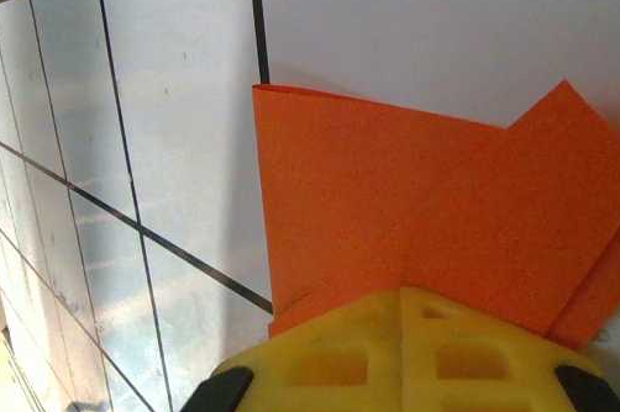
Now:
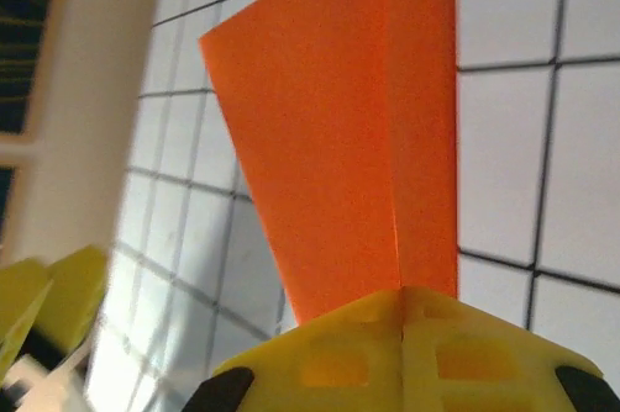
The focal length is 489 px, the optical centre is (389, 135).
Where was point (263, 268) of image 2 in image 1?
[67, 254]
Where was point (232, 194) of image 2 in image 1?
[23, 155]
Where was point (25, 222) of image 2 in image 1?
out of view
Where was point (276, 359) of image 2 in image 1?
on the gripper
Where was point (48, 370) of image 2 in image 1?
out of view
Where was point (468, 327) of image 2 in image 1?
on the gripper
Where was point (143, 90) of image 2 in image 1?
out of view
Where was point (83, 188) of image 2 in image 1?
out of view
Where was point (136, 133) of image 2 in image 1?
out of view
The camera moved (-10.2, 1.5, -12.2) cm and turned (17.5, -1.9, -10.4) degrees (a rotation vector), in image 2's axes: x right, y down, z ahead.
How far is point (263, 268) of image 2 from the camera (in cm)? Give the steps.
Match in image 1: (67, 254)
Lens distortion: small
Corrected for the turn = (67, 254) rotated by (-17.5, 1.9, 10.4) degrees = (24, 356)
Disparity in x = 24 - 263 = -239 px
Pixels from centre = 24 - 389 = -365 px
Depth = (focal length * move right - pixels from centre * move ahead) / disparity = (489 * (-10.2) - (-365) * (-12.2)) / (-239) = (-4987.8 - 4453) / (-239) = -9440.8 / (-239) = 39.5 cm
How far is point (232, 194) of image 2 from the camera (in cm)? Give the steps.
Match in image 1: (23, 155)
Lens distortion: small
Corrected for the turn = (23, 155) rotated by (-17.5, 1.9, 10.4) degrees = (23, 240)
Disparity in x = 23 - 232 = -209 px
Pixels from centre = 23 - 389 = -366 px
Depth = (focal length * move right - pixels from centre * move ahead) / disparity = (489 * (-10.2) - (-366) * (-12.2)) / (-209) = (-4987.8 - 4465.2) / (-209) = -9453 / (-209) = 45.2 cm
